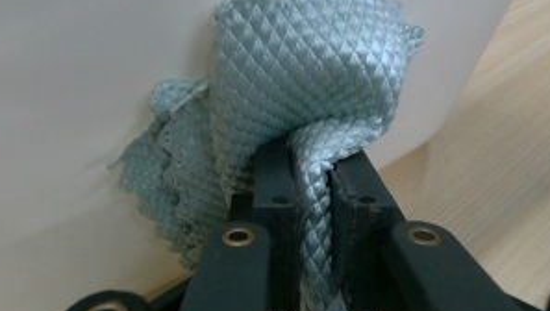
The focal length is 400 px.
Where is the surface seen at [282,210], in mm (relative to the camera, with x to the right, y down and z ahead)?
(1, 10, 76)

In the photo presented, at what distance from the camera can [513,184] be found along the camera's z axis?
191 mm

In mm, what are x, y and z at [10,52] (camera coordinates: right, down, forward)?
(-46, -18, 68)

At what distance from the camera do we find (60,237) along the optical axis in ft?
0.334

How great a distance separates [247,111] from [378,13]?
0.038m

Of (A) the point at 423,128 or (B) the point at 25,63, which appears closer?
(B) the point at 25,63

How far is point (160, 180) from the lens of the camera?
0.105 metres

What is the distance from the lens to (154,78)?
0.283ft

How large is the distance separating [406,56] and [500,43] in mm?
197

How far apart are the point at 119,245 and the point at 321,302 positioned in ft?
0.223

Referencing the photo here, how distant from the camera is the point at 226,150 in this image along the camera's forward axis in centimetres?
9.6

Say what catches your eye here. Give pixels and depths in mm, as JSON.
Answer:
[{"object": "grey-green quilted cloth", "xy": [302, 80], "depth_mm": 89}, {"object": "white tub", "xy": [21, 62], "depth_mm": 70}]

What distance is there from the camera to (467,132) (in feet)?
0.693

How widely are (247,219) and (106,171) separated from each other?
3.8 centimetres

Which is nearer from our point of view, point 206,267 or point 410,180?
point 206,267

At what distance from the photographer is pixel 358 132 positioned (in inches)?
3.76

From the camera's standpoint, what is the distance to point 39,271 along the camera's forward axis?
0.107m

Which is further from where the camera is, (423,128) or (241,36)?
(423,128)
